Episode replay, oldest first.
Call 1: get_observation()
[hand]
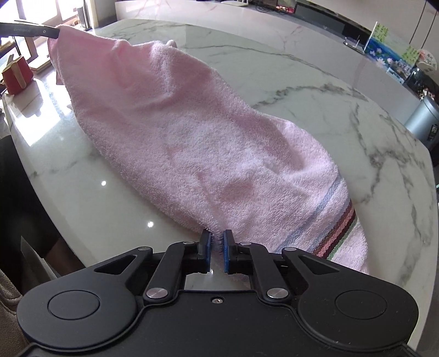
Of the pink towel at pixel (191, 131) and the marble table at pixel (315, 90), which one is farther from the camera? marble table
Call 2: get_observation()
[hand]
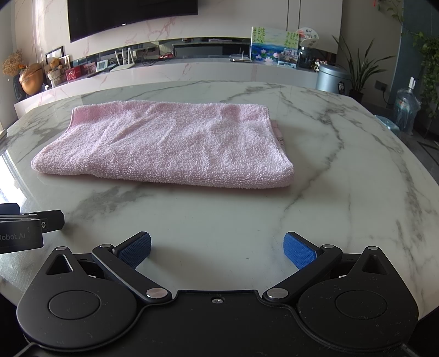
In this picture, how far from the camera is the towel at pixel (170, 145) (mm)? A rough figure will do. 203
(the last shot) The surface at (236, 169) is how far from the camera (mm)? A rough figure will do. 177
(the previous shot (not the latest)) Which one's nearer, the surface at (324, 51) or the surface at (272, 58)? surface at (272, 58)
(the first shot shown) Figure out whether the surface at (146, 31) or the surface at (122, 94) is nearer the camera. surface at (122, 94)
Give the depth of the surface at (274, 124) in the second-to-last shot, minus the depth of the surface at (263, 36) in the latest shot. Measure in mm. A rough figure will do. -998
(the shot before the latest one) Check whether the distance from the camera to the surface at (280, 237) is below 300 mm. yes
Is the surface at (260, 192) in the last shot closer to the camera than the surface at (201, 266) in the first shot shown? no
